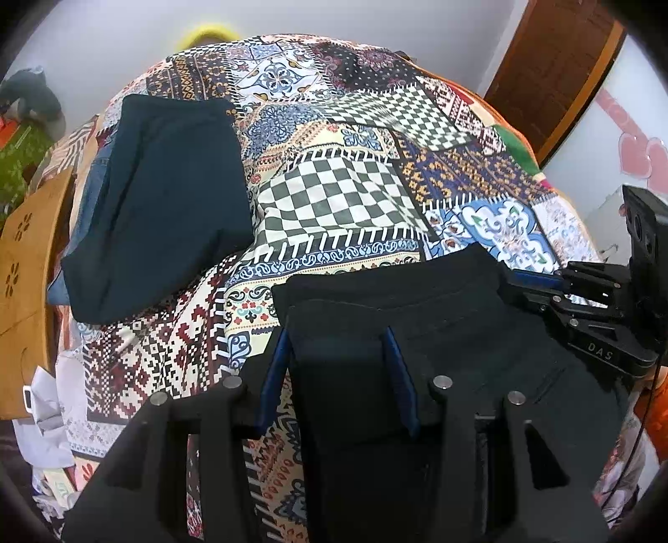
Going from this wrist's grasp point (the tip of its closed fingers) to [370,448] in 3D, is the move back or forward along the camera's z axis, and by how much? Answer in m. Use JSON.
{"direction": "back", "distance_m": 0.034}

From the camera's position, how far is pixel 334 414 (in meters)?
0.105

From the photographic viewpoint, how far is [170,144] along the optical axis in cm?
26.4

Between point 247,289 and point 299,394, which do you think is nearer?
point 299,394

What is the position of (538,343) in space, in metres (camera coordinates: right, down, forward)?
(0.148, 0.054, 0.137)

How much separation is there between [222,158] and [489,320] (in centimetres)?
33.9

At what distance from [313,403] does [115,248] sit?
26.5cm

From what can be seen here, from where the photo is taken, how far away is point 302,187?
22.0cm

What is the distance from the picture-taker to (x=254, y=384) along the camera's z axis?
78mm

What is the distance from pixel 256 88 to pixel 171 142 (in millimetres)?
229

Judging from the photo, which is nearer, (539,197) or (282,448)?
(282,448)

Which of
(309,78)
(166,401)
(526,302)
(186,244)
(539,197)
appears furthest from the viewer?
(309,78)

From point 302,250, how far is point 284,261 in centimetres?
1.5

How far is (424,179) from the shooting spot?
271 mm

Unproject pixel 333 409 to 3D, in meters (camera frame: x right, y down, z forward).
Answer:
(-0.001, 0.065, 0.106)

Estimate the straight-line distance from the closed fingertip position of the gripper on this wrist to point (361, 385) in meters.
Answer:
0.030

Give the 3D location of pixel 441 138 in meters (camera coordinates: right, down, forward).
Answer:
(0.179, -0.219, 0.364)

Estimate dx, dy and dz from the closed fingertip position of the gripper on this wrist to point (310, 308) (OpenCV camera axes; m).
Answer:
(-0.013, -0.014, 0.003)

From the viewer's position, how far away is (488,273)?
17.4cm

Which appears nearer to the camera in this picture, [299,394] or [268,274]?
[299,394]

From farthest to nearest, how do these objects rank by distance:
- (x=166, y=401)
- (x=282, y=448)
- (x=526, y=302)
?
(x=526, y=302) → (x=282, y=448) → (x=166, y=401)

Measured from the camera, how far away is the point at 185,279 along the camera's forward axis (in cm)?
21.5

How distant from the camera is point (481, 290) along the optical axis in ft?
0.533

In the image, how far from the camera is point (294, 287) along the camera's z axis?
14.6 centimetres

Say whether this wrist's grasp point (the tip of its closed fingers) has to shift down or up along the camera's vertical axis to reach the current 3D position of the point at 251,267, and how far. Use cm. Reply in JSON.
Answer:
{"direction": "up", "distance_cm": 3.6}

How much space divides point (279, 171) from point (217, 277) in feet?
0.397

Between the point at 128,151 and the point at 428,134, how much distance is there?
0.458 meters
